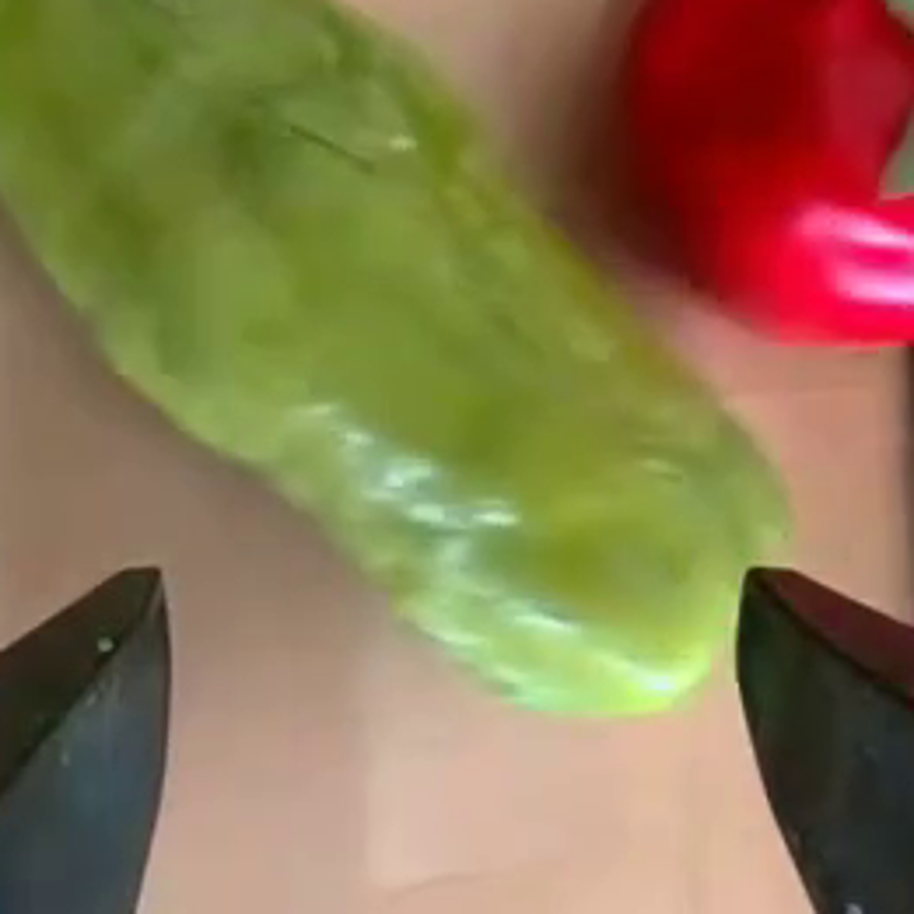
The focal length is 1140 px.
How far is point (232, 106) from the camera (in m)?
0.114
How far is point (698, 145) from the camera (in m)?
0.132
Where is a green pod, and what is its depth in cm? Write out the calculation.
Location: (327, 288)
Opposite edges: (138, 388), (457, 104)
Size in the image = √((457 − 138)² + (388 − 104)²) = 427 px
Physical size ≈ 4.7 cm
Depth = focal length × physical size / size in the image = 1140 × 4.7 / 427 = 12.5 cm
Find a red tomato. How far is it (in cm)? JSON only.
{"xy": [779, 64], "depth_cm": 12.3}
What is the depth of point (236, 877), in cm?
15.4
